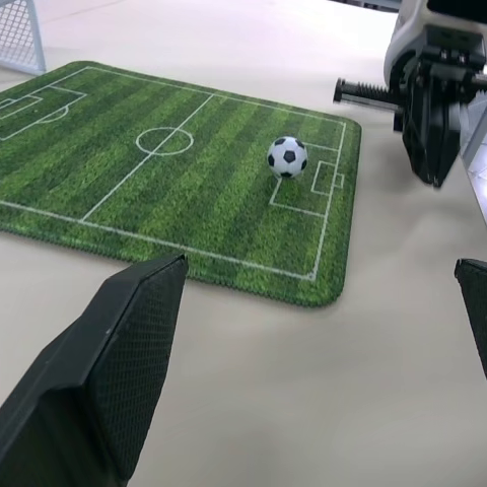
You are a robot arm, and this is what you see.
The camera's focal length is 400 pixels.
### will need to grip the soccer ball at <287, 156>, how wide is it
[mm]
Maybe 22 mm.

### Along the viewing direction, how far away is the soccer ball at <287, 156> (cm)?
About 21.7 cm.

